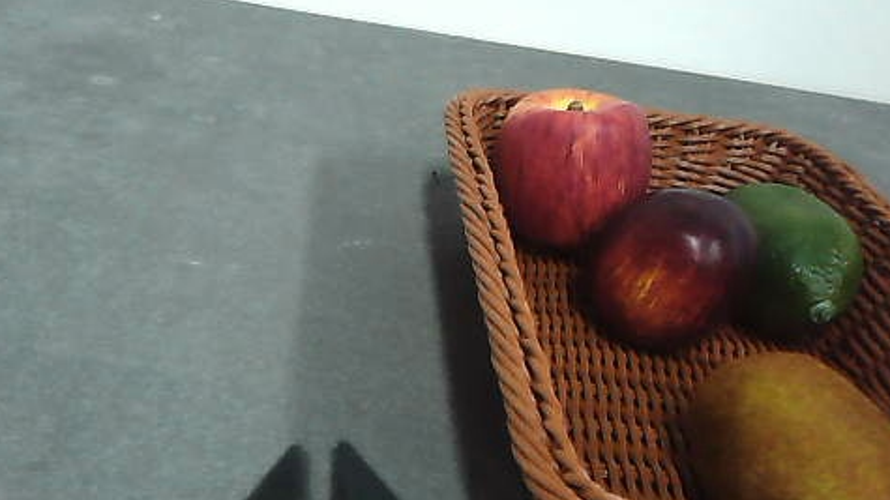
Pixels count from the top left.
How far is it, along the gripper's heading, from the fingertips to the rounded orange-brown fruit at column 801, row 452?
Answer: 11.5cm
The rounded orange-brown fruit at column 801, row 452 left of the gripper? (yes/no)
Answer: no
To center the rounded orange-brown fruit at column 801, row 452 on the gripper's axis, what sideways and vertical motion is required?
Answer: right by 14.2cm / down by 7.1cm
